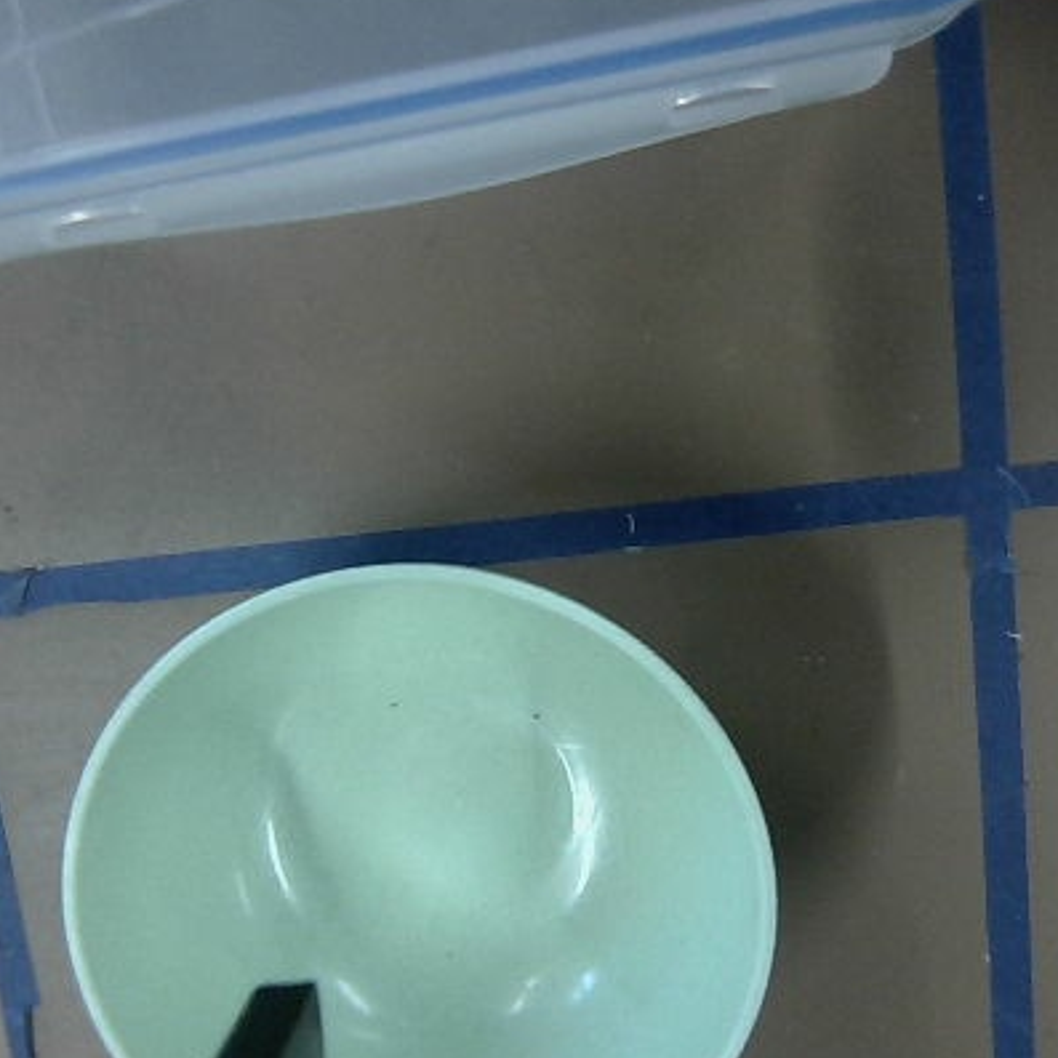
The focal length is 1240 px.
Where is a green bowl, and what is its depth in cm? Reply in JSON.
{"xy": [419, 790], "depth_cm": 28.4}
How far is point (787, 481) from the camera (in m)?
0.273
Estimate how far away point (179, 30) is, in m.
0.245
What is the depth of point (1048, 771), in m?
0.285
